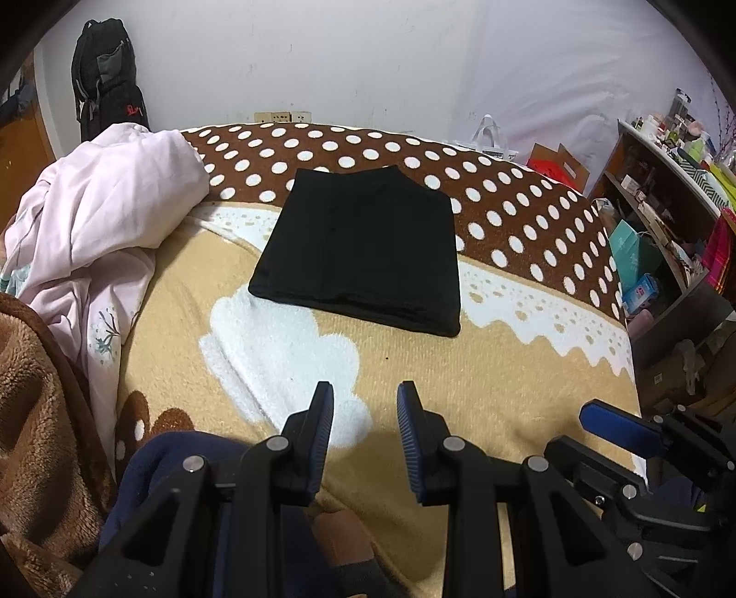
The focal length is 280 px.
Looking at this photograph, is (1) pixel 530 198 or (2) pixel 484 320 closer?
(2) pixel 484 320

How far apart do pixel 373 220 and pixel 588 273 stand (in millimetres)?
351

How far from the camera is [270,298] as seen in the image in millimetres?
284

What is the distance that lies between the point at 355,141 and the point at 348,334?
0.323 metres

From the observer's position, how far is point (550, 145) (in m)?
0.780

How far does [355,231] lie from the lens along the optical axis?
0.306 metres

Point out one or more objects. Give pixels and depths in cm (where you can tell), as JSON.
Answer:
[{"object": "black backpack", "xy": [106, 78]}, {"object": "crumpled pale pink quilt", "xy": [101, 221]}, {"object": "bed blanket", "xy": [460, 368], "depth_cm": 26.4}, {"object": "black pants", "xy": [363, 248], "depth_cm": 29.7}, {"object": "brown fleece", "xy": [32, 414]}]

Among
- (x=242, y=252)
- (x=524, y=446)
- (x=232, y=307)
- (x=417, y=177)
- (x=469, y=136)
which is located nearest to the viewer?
(x=524, y=446)

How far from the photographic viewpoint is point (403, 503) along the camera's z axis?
19.5cm

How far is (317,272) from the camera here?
0.909 feet

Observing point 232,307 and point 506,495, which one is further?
point 232,307

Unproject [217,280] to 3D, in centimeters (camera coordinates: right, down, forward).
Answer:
(-16.8, -4.1, 29.4)

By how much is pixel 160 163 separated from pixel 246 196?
0.144m

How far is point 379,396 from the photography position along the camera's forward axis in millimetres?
244

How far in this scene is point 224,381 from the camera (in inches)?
9.17

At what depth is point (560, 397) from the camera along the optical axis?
0.252 m

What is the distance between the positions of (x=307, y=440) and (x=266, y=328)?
207 millimetres

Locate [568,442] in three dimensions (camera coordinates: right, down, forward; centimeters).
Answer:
(8.8, 5.4, 8.8)
